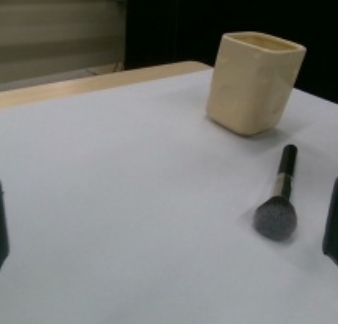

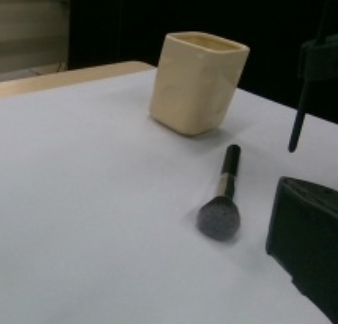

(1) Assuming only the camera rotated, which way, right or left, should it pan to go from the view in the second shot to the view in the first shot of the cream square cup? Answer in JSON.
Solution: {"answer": "left"}
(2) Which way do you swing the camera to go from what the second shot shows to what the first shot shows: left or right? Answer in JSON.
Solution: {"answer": "left"}
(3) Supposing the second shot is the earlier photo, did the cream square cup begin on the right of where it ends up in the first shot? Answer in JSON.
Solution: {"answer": "no"}
